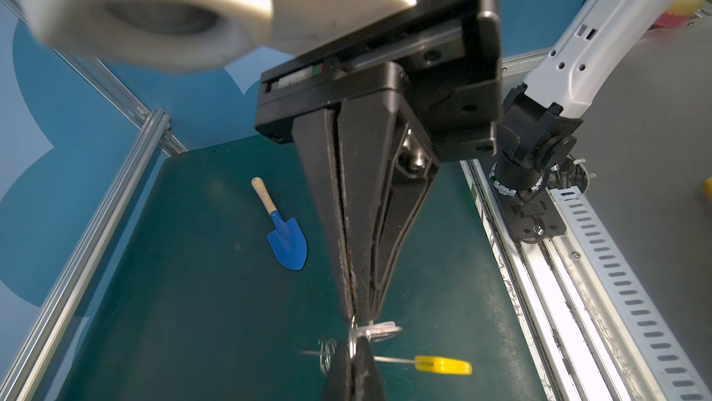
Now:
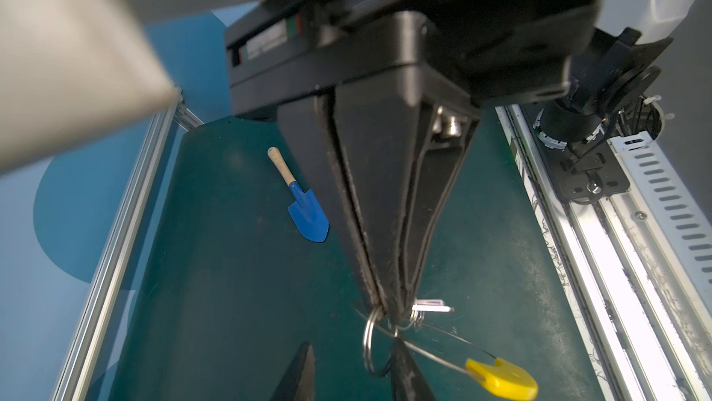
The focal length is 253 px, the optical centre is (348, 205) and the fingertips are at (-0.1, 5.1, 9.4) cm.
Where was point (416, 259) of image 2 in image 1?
[385, 262]
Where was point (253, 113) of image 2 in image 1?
[270, 125]
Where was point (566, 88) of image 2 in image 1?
[494, 143]
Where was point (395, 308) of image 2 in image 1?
[363, 301]
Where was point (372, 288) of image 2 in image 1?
[346, 277]
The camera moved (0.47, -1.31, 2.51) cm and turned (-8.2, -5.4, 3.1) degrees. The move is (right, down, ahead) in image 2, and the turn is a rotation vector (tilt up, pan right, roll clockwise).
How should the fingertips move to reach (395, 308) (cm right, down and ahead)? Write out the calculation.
In image 1: (363, 301)
Lens distortion: small
Corrected for the turn = (363, 301) rotated by (8.2, 5.4, -3.1) degrees = (390, 261)
Disparity in y = 261 - 308 = -47 px
Pixels from centre = 261 - 205 = 56 px
Depth = (focal length × move down - pixels from centre × move ahead) / disparity = (253 × (-1.31) - 56 × 2.51) / (-47) = (-331.43 - 140.56) / (-47) = -471.99 / (-47) = 10.0 cm
Right of the camera ≈ 1.9 cm
Down from the camera ≈ 3.8 cm
Offset = (right, down, depth) - fingertips = (1.9, 3.8, 10.0) - (-0.1, 5.1, 9.4) = (2.0, -1.3, 0.6) cm
Between the fingers? maybe
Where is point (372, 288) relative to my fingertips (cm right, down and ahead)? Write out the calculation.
In image 1: (346, 277)
Lens distortion: small
Corrected for the turn = (346, 277) rotated by (8.2, 5.4, -3.1) degrees = (372, 239)
Disparity in y = 239 - 288 = -49 px
Pixels from centre = 239 - 205 = 34 px
Depth = (focal length × move down - pixels from centre × move ahead) / disparity = (253 × (-1.31) - 34 × 2.51) / (-49) = (-331.43 - 85.34) / (-49) = -416.77 / (-49) = 8.5 cm
Right of the camera ≈ 0.8 cm
Down from the camera ≈ 2.6 cm
Offset = (right, down, depth) - fingertips = (0.8, 2.6, 8.5) - (-0.1, 5.1, 9.4) = (0.9, -2.5, -0.9) cm
Between the fingers? no
